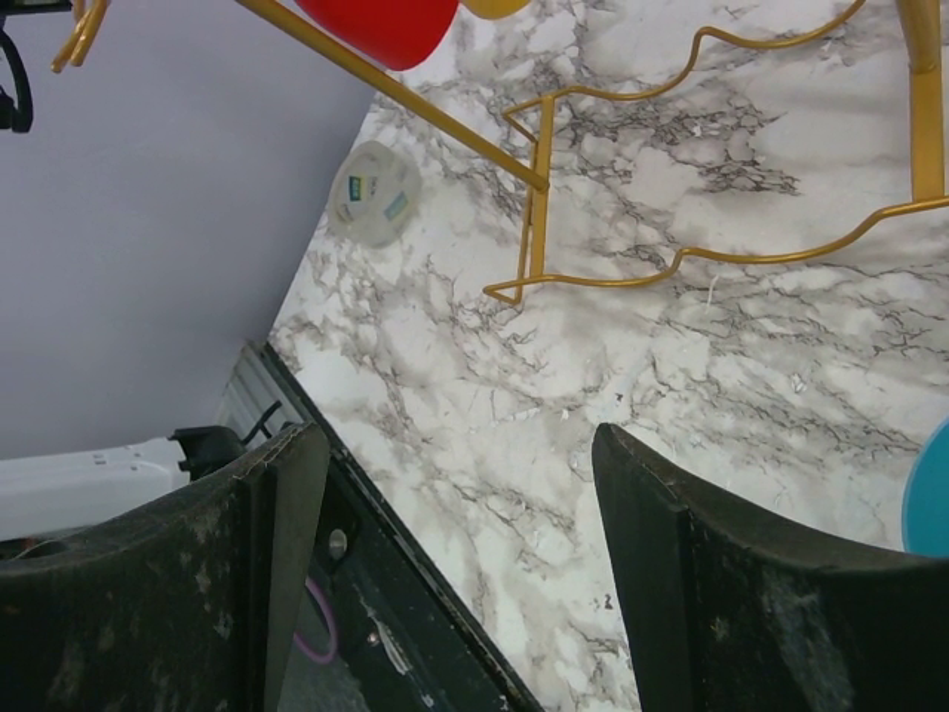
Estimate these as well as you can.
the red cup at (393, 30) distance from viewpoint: 326 mm
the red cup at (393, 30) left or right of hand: left
